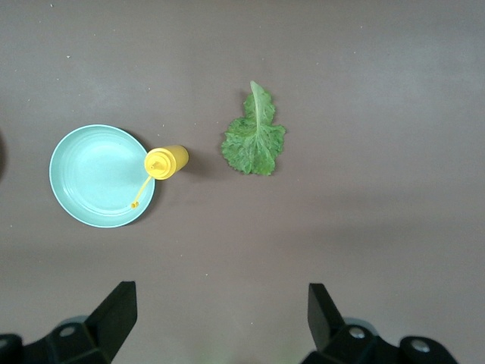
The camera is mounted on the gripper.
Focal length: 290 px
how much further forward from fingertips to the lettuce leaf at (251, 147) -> 41.0 cm
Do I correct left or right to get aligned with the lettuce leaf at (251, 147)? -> right
